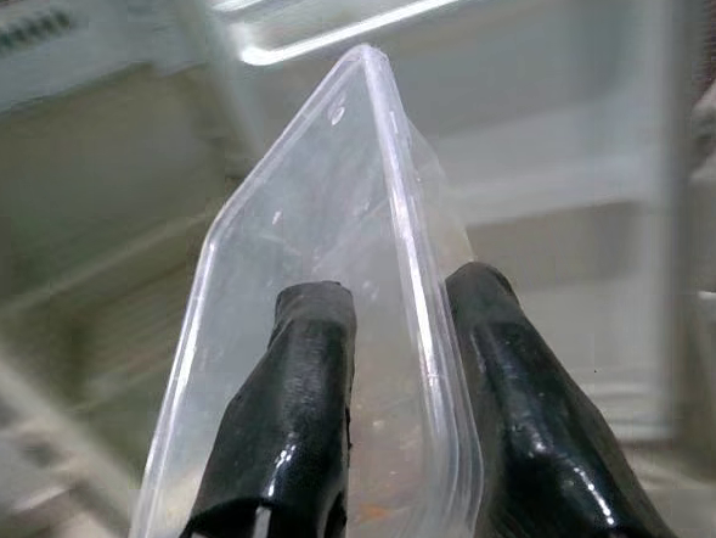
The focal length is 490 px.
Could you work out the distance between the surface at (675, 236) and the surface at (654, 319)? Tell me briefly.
Looks like 115 mm.
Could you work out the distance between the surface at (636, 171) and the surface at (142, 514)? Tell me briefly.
Looks like 452 mm.
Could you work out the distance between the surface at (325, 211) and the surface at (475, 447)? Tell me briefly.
Looks like 109 mm.
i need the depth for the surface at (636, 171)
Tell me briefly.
Depth: 430 mm.
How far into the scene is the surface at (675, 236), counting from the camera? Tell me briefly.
It's roughly 439 mm from the lens.
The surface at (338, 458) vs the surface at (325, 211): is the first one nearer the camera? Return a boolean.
True
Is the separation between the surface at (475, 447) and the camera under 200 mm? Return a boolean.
True
